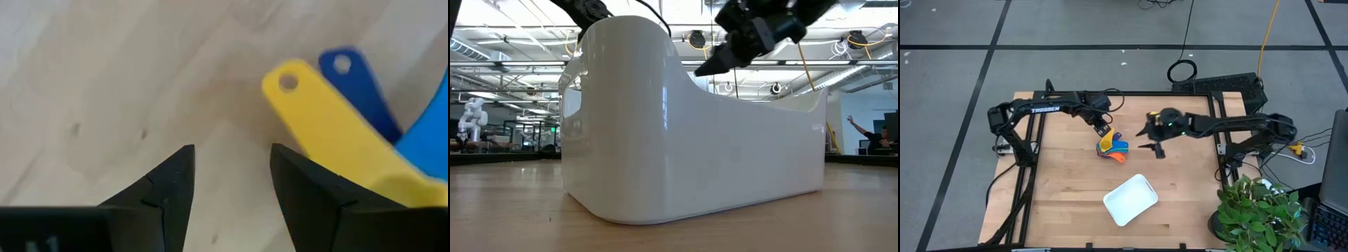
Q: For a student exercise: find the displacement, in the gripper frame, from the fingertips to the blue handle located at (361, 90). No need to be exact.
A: Right: 8 cm, up: 2 cm and forward: 5 cm.
